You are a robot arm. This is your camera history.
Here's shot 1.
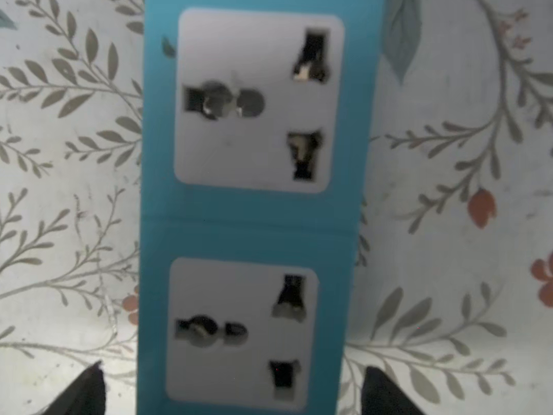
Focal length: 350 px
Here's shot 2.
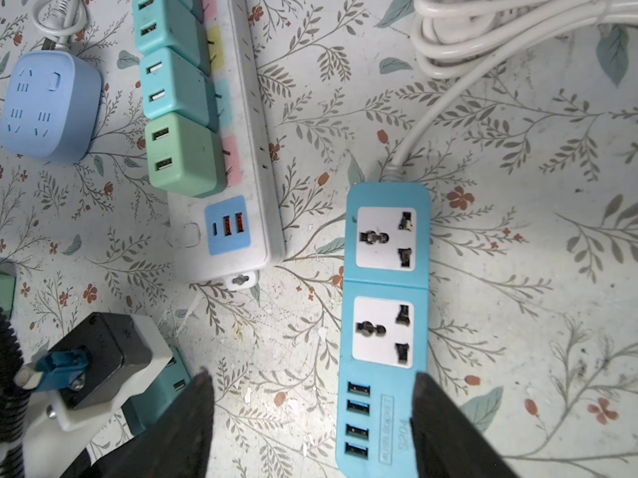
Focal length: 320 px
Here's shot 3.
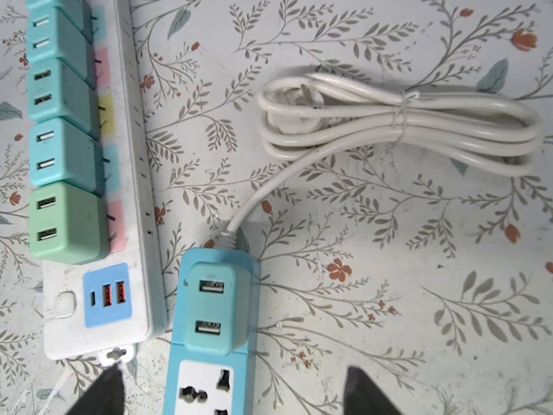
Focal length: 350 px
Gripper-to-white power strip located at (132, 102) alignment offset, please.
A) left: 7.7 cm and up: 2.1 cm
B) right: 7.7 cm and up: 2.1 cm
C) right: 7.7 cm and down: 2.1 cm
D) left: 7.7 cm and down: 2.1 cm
A
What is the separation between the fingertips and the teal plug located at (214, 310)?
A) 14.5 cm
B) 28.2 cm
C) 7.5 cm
C
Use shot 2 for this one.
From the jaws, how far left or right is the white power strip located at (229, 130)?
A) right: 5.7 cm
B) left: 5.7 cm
B
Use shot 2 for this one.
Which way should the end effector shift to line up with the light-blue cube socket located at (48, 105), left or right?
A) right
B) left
B
